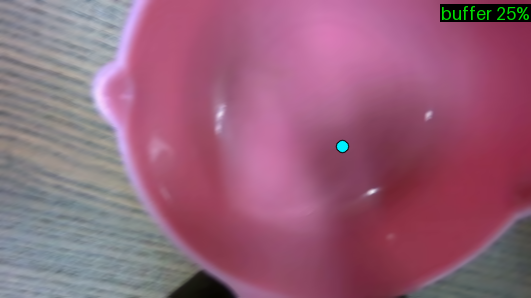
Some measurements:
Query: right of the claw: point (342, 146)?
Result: yes
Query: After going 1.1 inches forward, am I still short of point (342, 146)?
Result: no
